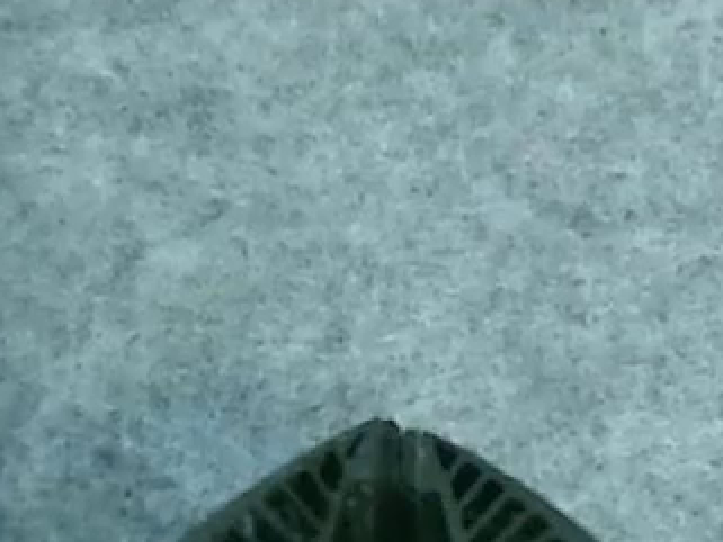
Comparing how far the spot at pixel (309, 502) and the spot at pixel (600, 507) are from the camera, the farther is the spot at pixel (600, 507).
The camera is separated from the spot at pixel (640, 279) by 16cm.
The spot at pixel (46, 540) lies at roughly 15cm from the camera.
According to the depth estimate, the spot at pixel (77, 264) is 16cm from the camera.
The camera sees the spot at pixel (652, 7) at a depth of 18cm.
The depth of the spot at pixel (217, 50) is 18cm.
